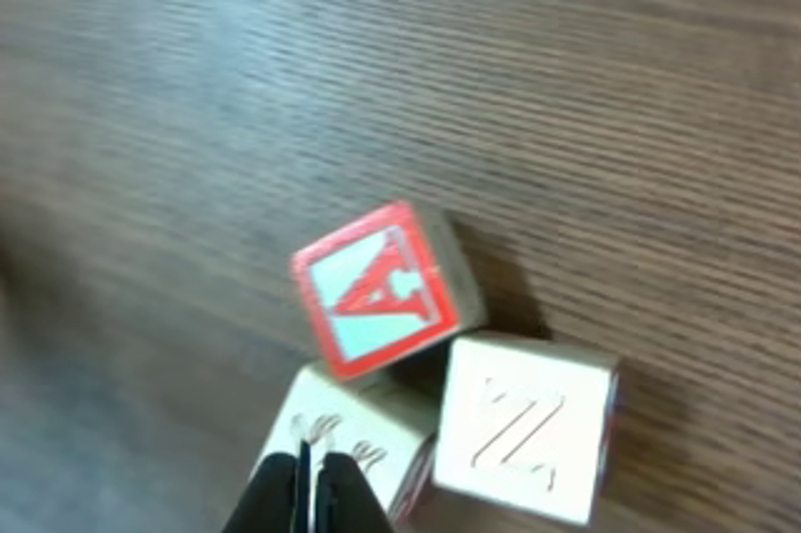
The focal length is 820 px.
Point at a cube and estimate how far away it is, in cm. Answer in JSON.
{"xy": [526, 409], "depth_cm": 15.5}
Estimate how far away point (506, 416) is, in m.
0.157
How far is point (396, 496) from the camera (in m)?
0.165
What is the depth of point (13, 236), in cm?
25.1
